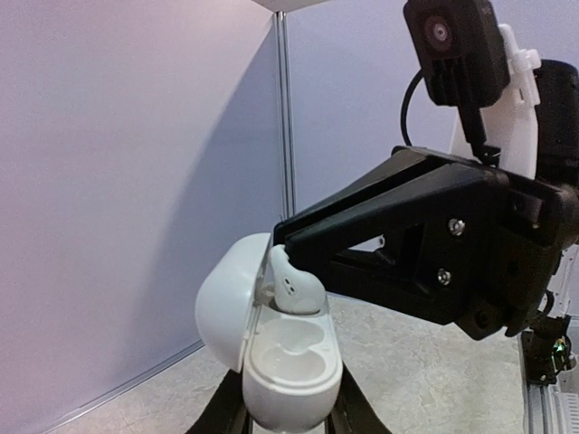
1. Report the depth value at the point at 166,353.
25.1 in
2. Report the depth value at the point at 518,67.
3.5 in
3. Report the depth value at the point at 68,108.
16.9 in
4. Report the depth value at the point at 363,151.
33.8 in
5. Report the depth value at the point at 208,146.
28.6 in
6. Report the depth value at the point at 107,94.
19.3 in
